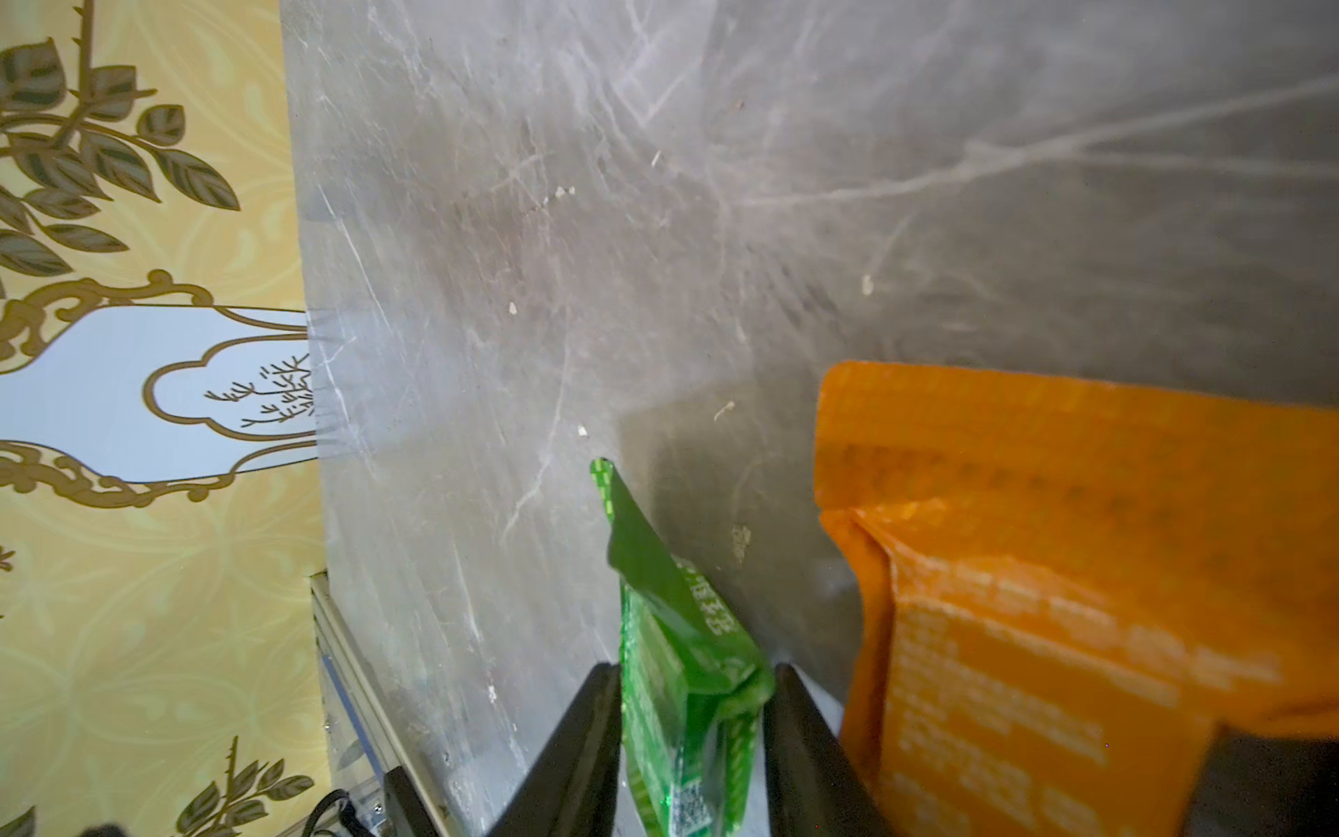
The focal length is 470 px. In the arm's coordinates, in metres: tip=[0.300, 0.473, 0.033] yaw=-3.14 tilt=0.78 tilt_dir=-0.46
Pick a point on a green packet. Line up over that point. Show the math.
Green packet: pixel (699, 684)
Where the gripper would land: (683, 688)
Offset right in the image ~ 0.012 m
Offset up in the image ~ 0.013 m
Image right, in the arm's axes = (cos(yaw), sin(yaw)) = (cos(-3.14), sin(-3.14)) = (-1.000, -0.002)
Image up, in the arm's axes = (-sin(yaw), cos(yaw)) = (0.002, -1.000)
Move = offset right * image right + offset up * image up = 0.012 * (-1.000, -0.002) + 0.013 * (0.002, -1.000) = (-0.012, -0.013) m
New position = tip + move = (0.300, 0.473) + (-0.012, -0.013) = (0.288, 0.460) m
Length of the move = sqrt((-0.012)**2 + (-0.013)**2) = 0.018 m
Already lined up (within 0.02 m)? 0.018 < 0.02, so yes
